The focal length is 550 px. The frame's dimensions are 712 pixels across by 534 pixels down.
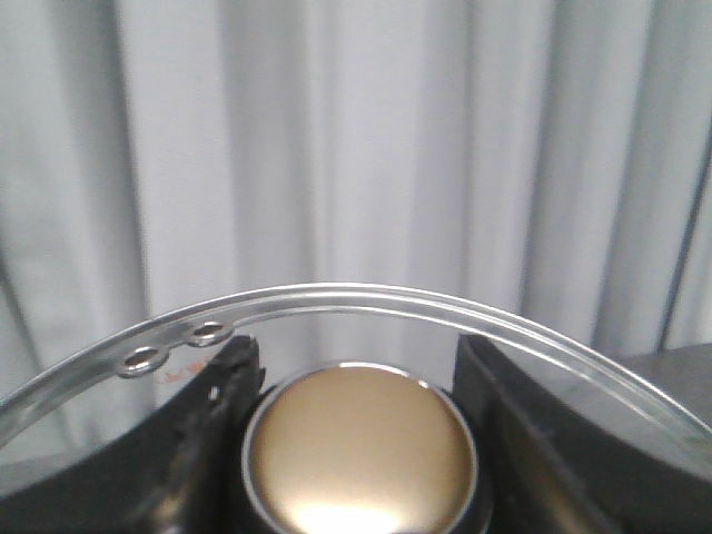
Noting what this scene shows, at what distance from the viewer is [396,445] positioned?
8.9 cm

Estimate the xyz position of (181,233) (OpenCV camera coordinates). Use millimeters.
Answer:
(-154, -10, 484)

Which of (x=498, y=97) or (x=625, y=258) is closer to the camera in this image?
(x=498, y=97)

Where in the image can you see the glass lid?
[335, 296]

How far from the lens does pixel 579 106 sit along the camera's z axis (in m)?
0.58

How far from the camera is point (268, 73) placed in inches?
18.42

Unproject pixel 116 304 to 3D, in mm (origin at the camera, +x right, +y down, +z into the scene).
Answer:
(-217, 54, 499)

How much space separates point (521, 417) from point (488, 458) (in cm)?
1.6

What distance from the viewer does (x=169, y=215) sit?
478 mm

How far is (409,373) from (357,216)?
431mm

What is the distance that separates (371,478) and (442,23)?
1.457 ft

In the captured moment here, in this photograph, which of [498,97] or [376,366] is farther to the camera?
[498,97]

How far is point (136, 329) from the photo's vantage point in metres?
0.24

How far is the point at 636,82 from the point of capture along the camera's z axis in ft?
1.85

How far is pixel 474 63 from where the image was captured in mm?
531

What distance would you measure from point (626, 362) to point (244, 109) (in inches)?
21.94

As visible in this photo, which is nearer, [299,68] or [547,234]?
[299,68]

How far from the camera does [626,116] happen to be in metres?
0.57
